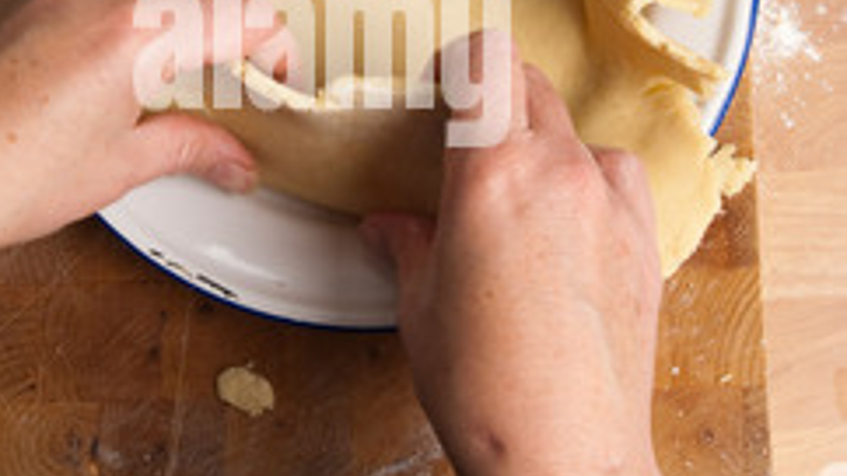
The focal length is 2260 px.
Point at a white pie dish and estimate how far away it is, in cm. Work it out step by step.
Pixel: (327, 243)
Opposite edges: (180, 278), (754, 26)
Apparent size = √((754 - 180)² + (278 - 26)²) = 627 px
Actual size ≈ 22.5 cm
Distance = focal length × actual size / apparent size = 2260 × 22.5 / 627 = 81.1 cm
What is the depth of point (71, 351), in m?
0.837
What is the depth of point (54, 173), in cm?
75.0
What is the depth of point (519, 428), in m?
0.718
